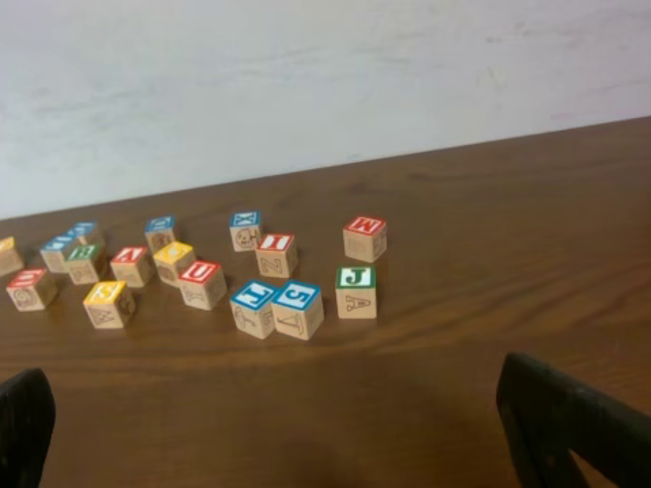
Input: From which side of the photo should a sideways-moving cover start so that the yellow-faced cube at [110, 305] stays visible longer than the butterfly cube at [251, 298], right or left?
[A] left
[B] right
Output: [B] right
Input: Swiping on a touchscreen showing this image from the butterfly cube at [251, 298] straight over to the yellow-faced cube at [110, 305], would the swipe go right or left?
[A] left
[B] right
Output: [A] left
